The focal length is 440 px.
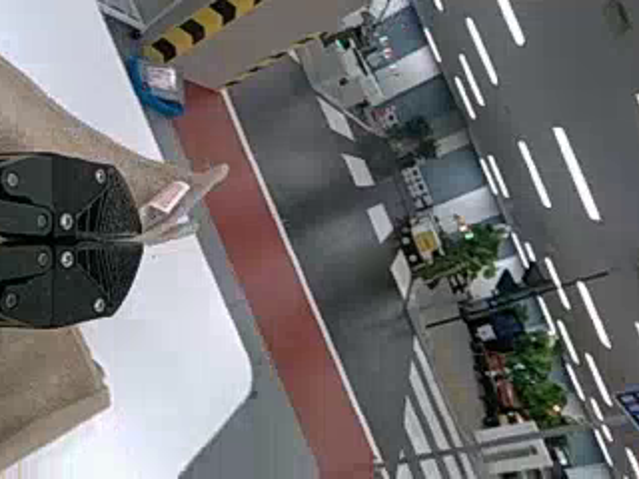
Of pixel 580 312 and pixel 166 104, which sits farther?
pixel 580 312

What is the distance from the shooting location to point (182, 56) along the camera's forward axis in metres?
2.324

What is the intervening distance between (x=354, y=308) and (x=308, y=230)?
3.115 feet

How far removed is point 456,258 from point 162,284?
872.6 centimetres

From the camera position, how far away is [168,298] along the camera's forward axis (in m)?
0.433

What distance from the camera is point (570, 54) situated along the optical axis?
447.4 centimetres

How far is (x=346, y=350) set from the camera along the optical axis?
3462mm

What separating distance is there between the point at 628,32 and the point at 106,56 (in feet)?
13.092

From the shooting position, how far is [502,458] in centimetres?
658.5

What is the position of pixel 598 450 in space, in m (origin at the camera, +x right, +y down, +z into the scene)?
(8.089, 6.151, 13.198)

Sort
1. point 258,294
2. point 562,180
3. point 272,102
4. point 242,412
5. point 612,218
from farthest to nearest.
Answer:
1. point 562,180
2. point 612,218
3. point 272,102
4. point 258,294
5. point 242,412

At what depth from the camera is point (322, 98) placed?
23.593 feet

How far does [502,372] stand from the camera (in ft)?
40.579

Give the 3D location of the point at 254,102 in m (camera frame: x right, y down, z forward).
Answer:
(-0.569, -1.189, 3.729)

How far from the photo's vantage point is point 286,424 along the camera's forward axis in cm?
219.1

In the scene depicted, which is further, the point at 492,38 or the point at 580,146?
the point at 492,38

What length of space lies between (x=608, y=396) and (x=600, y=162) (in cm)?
714.6
